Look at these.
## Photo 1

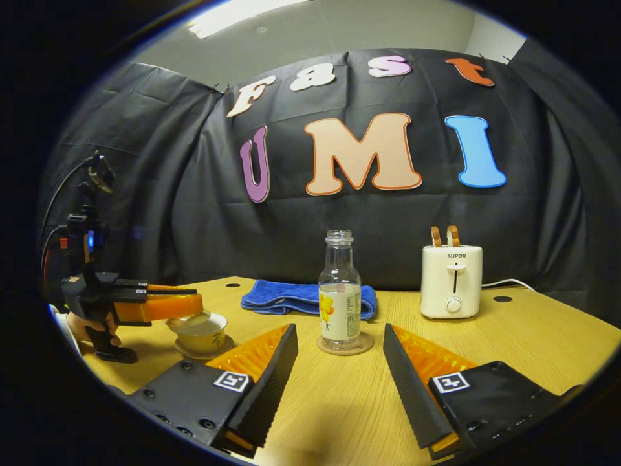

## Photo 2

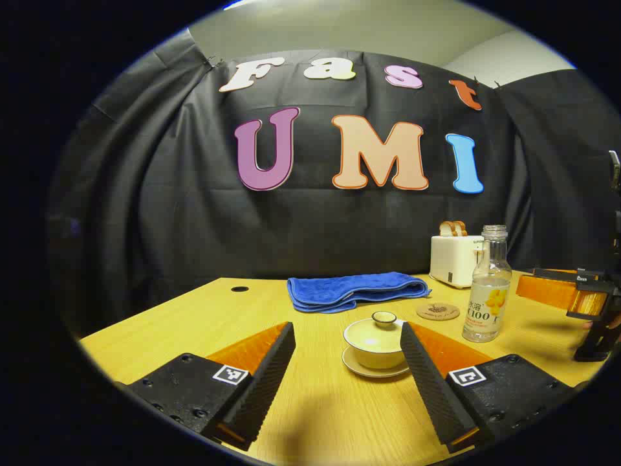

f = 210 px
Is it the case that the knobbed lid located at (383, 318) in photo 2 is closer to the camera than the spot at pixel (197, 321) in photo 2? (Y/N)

Y

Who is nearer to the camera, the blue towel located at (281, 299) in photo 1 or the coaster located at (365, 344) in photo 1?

coaster

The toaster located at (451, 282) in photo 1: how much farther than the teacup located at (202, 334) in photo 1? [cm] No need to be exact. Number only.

8

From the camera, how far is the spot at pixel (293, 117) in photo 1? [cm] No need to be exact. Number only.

74

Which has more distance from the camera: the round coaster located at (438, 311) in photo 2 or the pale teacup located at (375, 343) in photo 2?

round coaster

